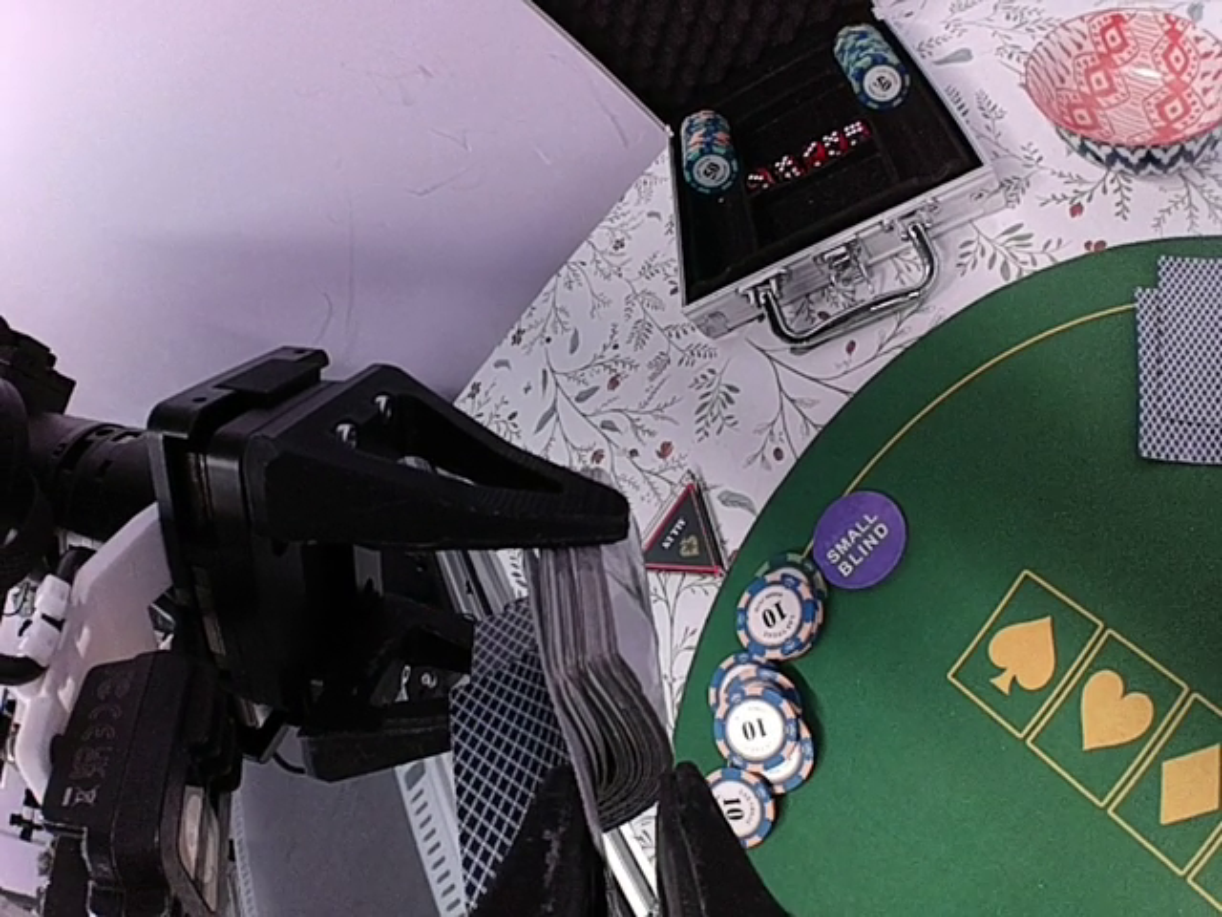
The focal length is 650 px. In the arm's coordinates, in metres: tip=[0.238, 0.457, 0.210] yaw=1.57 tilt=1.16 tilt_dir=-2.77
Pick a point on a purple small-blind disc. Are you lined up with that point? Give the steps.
Purple small-blind disc: pixel (863, 530)
Where the gripper would land if it went straight down: (929, 785)
Error right in the image ≈ -0.008 m
Error up in the image ≈ 0.118 m
Image right, in the arm's axes = (cos(yaw), sin(yaw)) = (cos(1.57), sin(1.57)) = (0.001, 1.000)
Image up, in the arm's axes = (-sin(yaw), cos(yaw)) = (-1.000, 0.001)
Move = error right * image right + error up * image up = -0.008 * (0.001, 1.000) + 0.118 * (-1.000, 0.001) = (-0.118, -0.008) m
Target = tip + move = (0.238, 0.457) + (-0.118, -0.008) = (0.120, 0.449) m
Length of the move = sqrt((-0.118)^2 + (-0.008)^2) = 0.118 m
Lined up (within 0.02 m)? 0.118 >= 0.02, so no
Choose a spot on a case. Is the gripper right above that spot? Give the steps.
Case: pixel (783, 249)
Where the gripper would land if it went straight down: (929, 785)
Error right in the image ≈ -0.001 m
Error up in the image ≈ 0.278 m
Image right, in the arm's axes = (cos(yaw), sin(yaw)) = (cos(1.57), sin(1.57)) = (0.001, 1.000)
Image up, in the arm's axes = (-sin(yaw), cos(yaw)) = (-1.000, 0.001)
Move = error right * image right + error up * image up = -0.001 * (0.001, 1.000) + 0.278 * (-1.000, 0.001) = (-0.278, -0.001) m
Target = tip + move = (0.238, 0.457) + (-0.278, -0.001) = (-0.040, 0.456) m
Length of the move = sqrt((-0.278)^2 + (-0.001)^2) = 0.278 m
Lined up (within 0.02 m)? 0.278 >= 0.02, so no
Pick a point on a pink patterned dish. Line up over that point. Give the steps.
Pink patterned dish: pixel (1127, 81)
Where the gripper would land if it went straight down: (929, 785)
Error right in the image ≈ 0.235 m
Error up in the image ≈ 0.295 m
Image right, in the arm's axes = (cos(yaw), sin(yaw)) = (cos(1.57), sin(1.57)) = (0.001, 1.000)
Image up, in the arm's axes = (-sin(yaw), cos(yaw)) = (-1.000, 0.001)
Move = error right * image right + error up * image up = 0.235 * (0.001, 1.000) + 0.295 * (-1.000, 0.001) = (-0.295, 0.235) m
Target = tip + move = (0.238, 0.457) + (-0.295, 0.235) = (-0.057, 0.692) m
Length of the move = sqrt((-0.295)^2 + 0.235^2) = 0.377 m
Lined up to begin with (within 0.02 m)? 0.377 >= 0.02, so no
